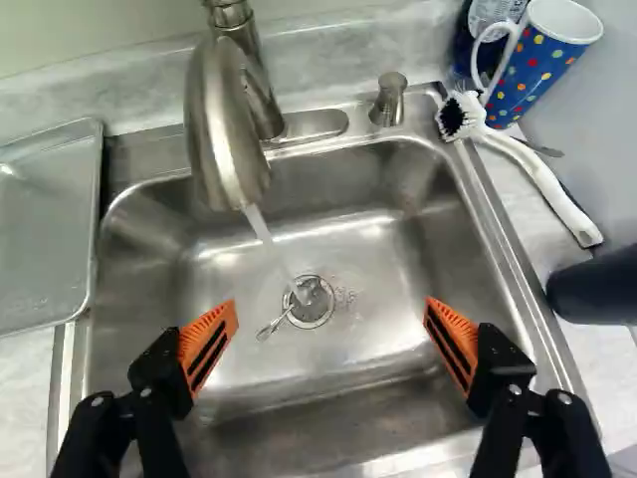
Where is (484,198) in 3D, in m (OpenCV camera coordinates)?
(0.229, -0.073, 0.345)

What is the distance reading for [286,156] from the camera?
378 mm

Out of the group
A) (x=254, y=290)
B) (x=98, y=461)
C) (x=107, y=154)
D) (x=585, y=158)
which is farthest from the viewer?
(x=254, y=290)

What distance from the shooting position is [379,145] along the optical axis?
0.392 metres

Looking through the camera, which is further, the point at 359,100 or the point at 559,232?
the point at 359,100

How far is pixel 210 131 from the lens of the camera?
142 mm

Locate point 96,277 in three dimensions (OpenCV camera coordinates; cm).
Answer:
(-30.1, 3.7, 30.2)

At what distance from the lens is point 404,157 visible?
0.408 meters

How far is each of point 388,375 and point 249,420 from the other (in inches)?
10.30

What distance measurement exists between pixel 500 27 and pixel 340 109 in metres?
0.227

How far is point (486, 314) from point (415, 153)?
272mm

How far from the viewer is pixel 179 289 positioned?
18.45 inches

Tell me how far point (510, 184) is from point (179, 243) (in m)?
0.591

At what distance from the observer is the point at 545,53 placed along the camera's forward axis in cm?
26.2

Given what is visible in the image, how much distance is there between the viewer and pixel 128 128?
392 mm

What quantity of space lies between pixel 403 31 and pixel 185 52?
1.055 ft

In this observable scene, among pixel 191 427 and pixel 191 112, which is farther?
pixel 191 427

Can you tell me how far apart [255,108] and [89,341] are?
36.4 centimetres

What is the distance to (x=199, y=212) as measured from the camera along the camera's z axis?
0.442 metres

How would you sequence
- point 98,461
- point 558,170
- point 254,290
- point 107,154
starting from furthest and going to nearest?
point 254,290, point 107,154, point 558,170, point 98,461

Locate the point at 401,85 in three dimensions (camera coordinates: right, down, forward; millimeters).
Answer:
(107, -237, 341)

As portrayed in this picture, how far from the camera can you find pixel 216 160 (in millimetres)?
144

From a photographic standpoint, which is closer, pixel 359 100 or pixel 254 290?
pixel 359 100
